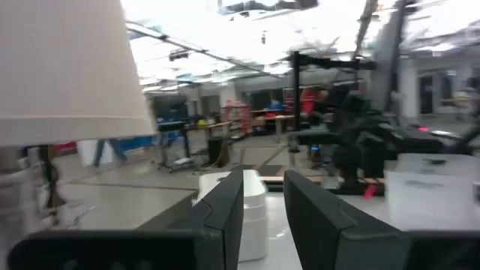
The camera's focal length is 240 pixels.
Along the direction of approach, how far does the lampshade at pixel [67, 67] lie ahead of the tips? No need to be exact.
=> 7 centimetres
Is the gripper to the left of the lampshade at pixel [67, 67] in the image?
=> No
How much up or down, in end-effector terms, separates the jaws' aim from the lampshade at pixel [67, 67]? No need to be exact.
=> Up by 4 centimetres
